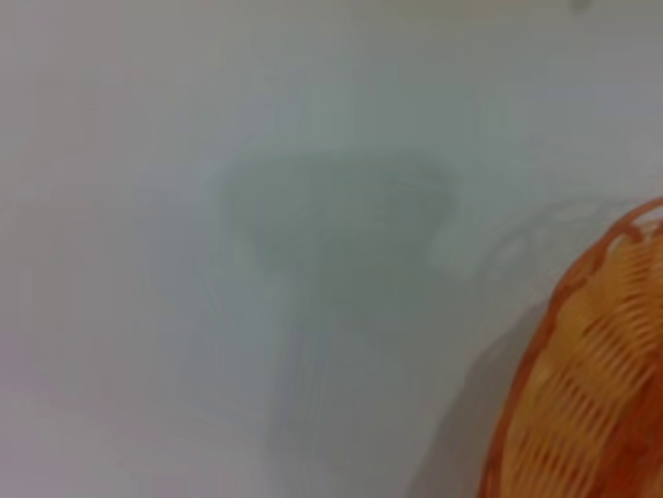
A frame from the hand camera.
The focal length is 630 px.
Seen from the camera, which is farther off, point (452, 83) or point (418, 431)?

point (452, 83)

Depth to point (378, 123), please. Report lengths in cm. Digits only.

34.6

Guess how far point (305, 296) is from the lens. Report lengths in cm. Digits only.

32.1

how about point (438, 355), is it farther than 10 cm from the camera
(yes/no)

yes

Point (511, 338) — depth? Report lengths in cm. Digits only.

29.6

